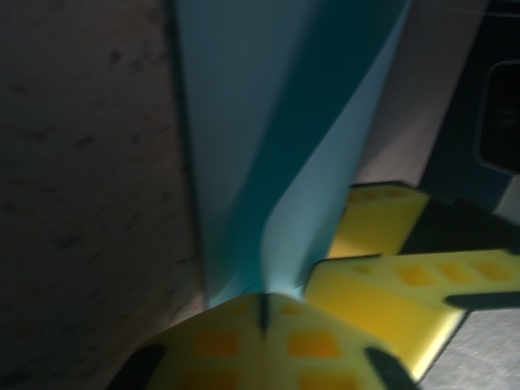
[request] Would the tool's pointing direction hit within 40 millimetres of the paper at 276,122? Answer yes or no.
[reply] no
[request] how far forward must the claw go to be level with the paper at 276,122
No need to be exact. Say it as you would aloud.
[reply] fourteen millimetres
